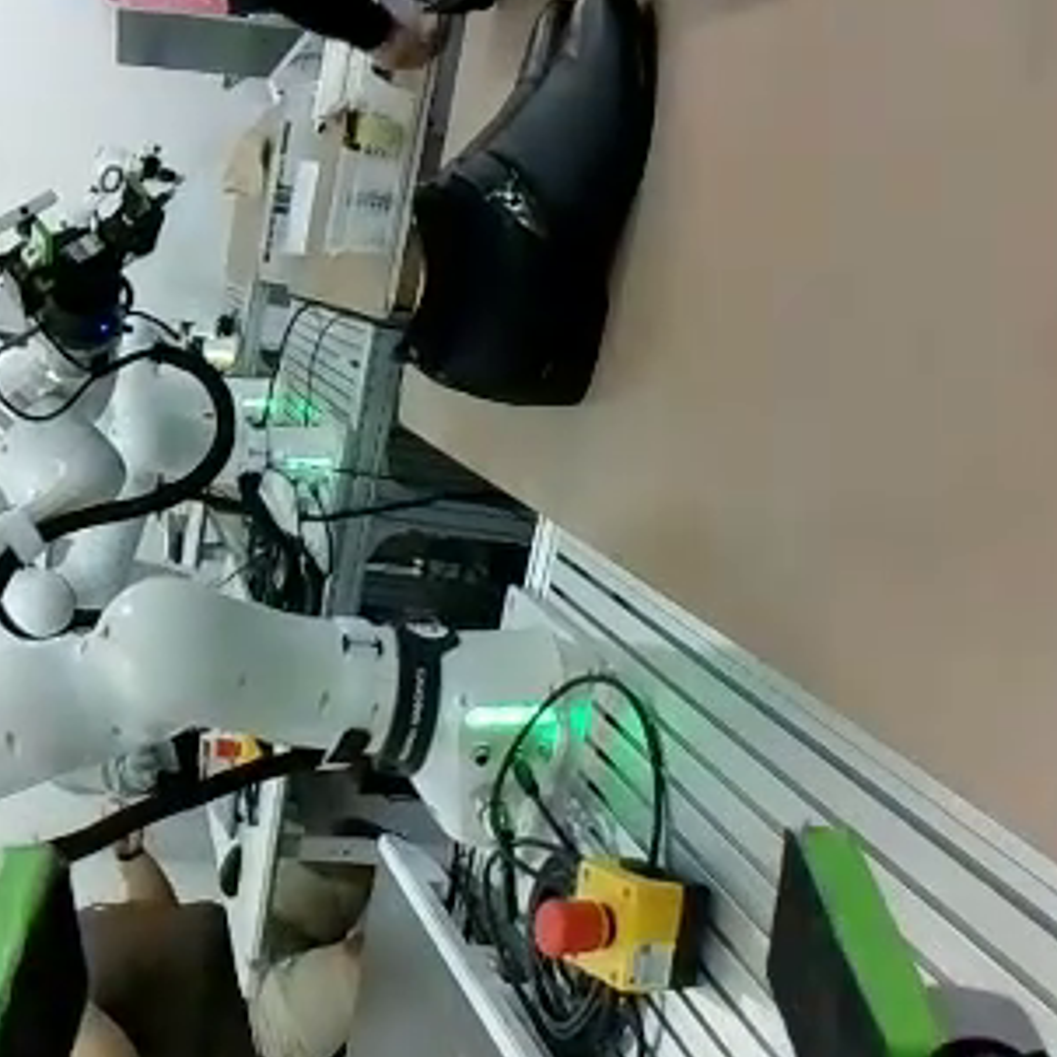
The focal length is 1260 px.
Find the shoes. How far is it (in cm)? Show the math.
Position in the image: (530, 190)
Opposite edges: (450, 162), (630, 206)
Apparent size = sqrt((630 - 450)^2 + (206 - 162)^2) = 185 px
True size: about 11.2 cm
Depth = focal length * true size / apparent size = 1260 * 11.2 / 185 = 76.3 cm
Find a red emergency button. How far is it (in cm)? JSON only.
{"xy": [596, 922], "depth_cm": 77.3}
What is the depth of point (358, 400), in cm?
206.5
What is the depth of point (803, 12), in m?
0.539
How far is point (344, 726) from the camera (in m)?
1.011
